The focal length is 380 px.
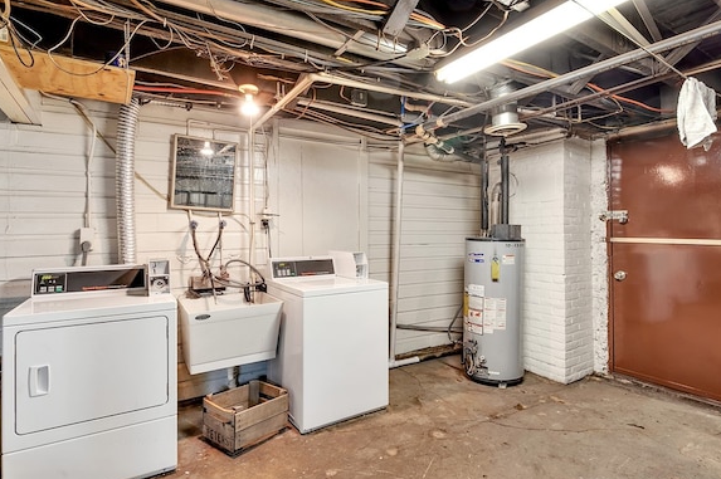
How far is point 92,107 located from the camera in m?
2.82

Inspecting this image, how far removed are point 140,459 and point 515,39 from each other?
2.96 meters

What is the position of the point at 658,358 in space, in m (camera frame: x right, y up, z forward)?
(2.63, -1.05, 3.30)

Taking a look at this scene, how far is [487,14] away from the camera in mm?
2081

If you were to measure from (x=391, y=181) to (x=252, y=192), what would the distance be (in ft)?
4.84

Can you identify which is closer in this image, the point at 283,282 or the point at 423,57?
the point at 423,57

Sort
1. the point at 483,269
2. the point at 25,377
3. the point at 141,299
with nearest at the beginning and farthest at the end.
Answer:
the point at 25,377 → the point at 141,299 → the point at 483,269

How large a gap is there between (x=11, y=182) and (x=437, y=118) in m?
3.01

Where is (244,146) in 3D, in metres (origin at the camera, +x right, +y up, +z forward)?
(-0.99, 0.81, 3.34)

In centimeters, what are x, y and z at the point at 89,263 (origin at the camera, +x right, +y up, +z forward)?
(-189, -16, 278)

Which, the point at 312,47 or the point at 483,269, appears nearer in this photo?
the point at 312,47

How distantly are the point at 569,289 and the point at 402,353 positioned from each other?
1.77m

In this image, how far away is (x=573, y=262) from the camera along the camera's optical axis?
11.6 ft

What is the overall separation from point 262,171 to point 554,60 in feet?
7.91

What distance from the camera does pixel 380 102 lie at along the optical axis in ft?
10.8

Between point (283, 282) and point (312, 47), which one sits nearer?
point (312, 47)

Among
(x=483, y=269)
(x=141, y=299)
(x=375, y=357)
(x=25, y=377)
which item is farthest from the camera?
(x=483, y=269)

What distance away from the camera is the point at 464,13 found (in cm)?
212

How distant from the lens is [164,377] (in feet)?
7.41

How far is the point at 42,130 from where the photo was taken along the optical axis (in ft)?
8.80

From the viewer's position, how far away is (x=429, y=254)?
14.0ft

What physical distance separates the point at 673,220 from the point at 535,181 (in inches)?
46.2

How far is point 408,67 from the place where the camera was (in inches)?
91.3
